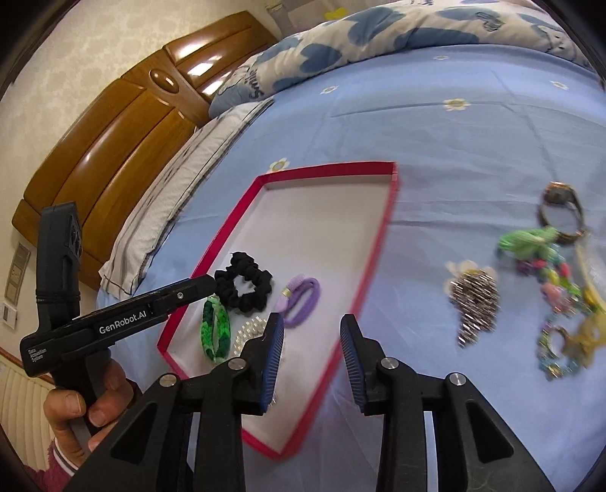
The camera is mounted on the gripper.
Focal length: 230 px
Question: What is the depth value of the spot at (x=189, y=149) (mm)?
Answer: 615 millimeters

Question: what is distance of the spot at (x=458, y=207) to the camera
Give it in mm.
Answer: 181 millimeters

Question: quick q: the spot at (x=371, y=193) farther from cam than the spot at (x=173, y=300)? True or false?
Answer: true

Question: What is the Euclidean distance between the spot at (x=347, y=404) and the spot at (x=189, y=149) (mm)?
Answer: 772 millimeters

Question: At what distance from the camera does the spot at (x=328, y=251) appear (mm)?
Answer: 228 millimeters

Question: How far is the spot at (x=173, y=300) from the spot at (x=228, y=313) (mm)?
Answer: 103 millimeters

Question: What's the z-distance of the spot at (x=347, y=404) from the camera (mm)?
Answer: 141 millimeters

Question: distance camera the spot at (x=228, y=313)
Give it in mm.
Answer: 243 millimeters

